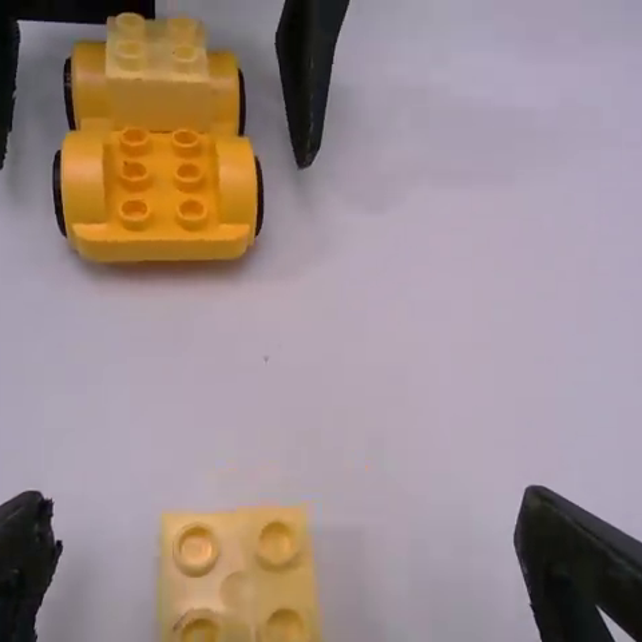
> How should the jaws travel relative to themselves to get to the yellow block, in metres?
0.010 metres to the left, 0.014 metres down, 0.007 metres forward.
